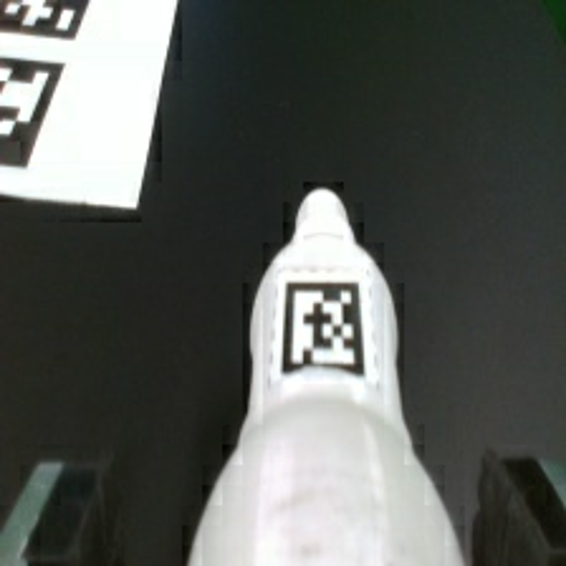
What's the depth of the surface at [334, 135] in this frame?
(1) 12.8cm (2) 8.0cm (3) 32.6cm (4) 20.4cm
(4) 20.4cm

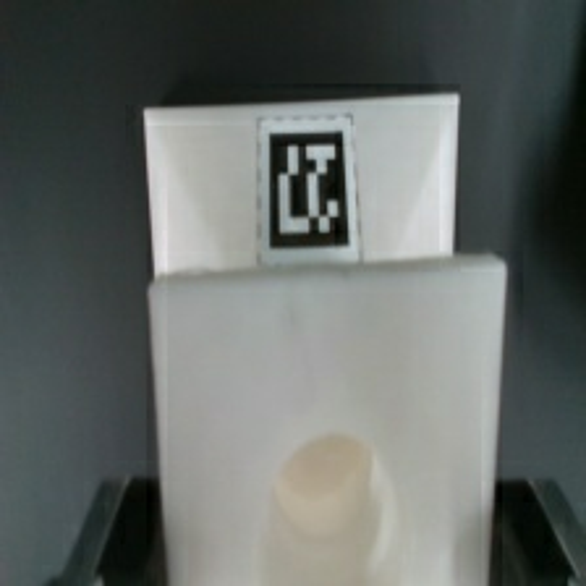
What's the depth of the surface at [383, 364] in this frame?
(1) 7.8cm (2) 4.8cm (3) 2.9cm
(1) 7.8cm

